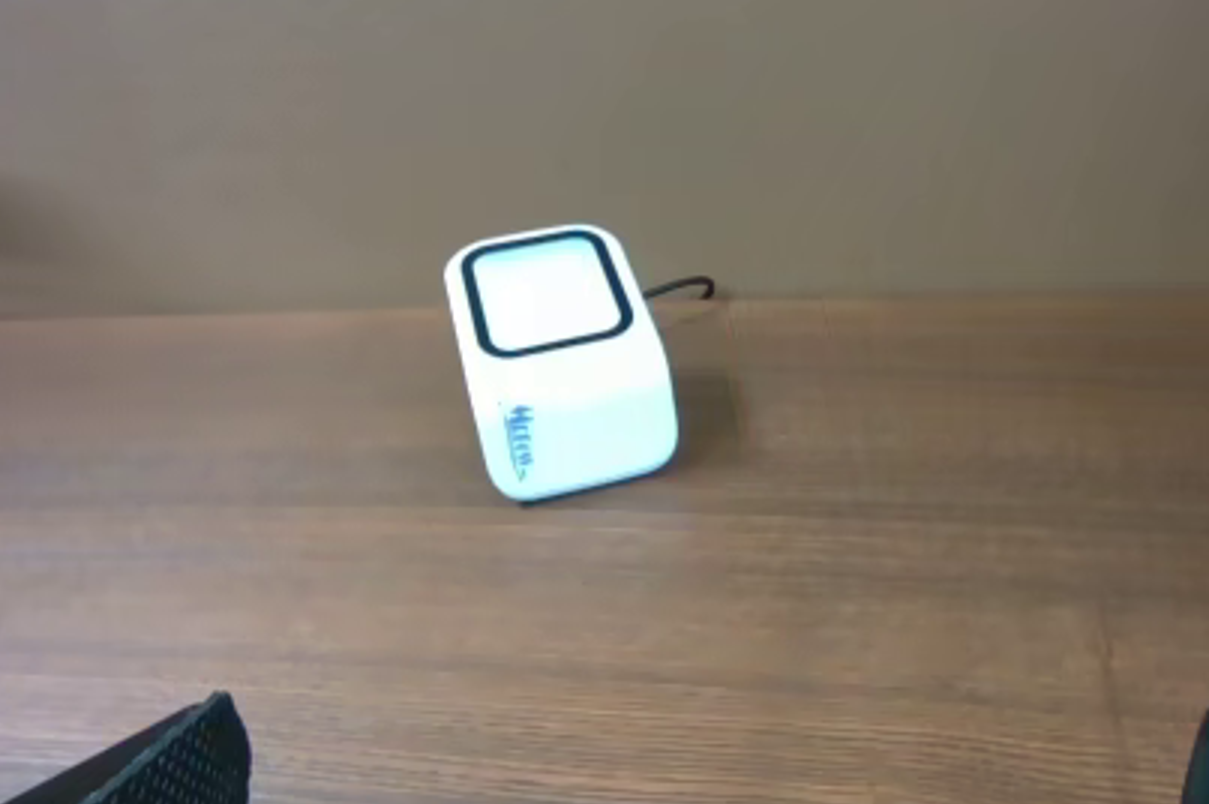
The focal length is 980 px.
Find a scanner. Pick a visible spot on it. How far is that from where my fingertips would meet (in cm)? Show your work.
Where the fingertips would meet: at (714, 753), depth ≈ 9.5 cm
Scanner: at (562, 364), depth ≈ 42.9 cm
Forward = object depth − fingertip depth = 42.9 − 9.5 = 33.4 cm
Right of the fingertips ≈ -6.8 cm
Down from the fingertips ≈ -4.9 cm
Straight-line distance = √(forward² + right² + down²) = √(33.4² + (-6.8)² + (-4.9)²) = 34.4 cm
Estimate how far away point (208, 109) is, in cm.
61.8
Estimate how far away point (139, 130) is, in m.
0.632
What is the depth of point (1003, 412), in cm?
47.7
